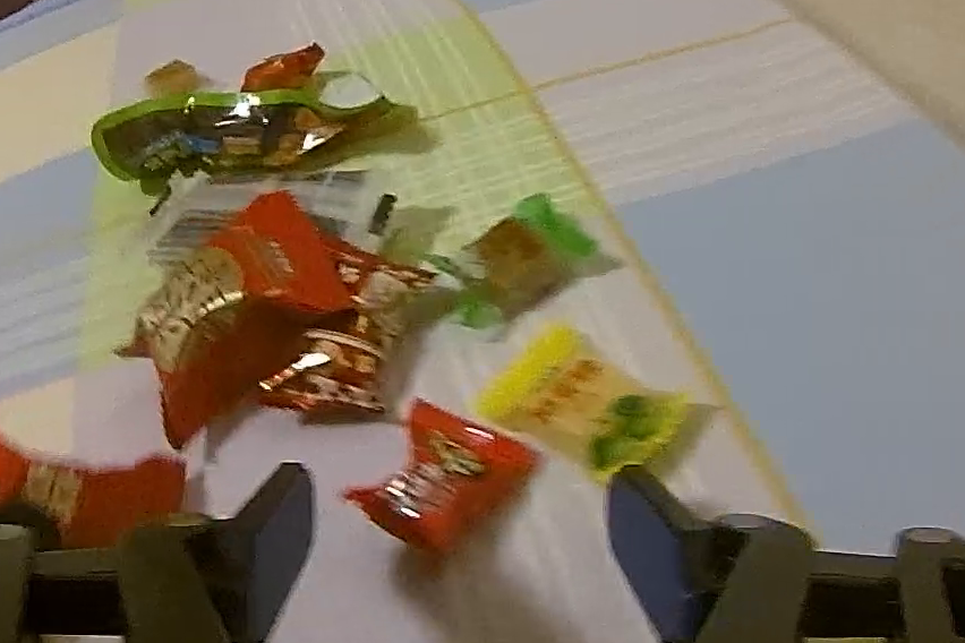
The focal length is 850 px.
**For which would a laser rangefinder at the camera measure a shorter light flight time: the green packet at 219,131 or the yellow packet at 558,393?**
The yellow packet

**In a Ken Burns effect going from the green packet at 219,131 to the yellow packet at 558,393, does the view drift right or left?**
Right

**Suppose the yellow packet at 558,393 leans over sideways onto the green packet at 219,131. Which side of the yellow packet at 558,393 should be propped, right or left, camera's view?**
Left

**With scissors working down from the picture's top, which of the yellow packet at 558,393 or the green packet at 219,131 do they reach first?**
The green packet

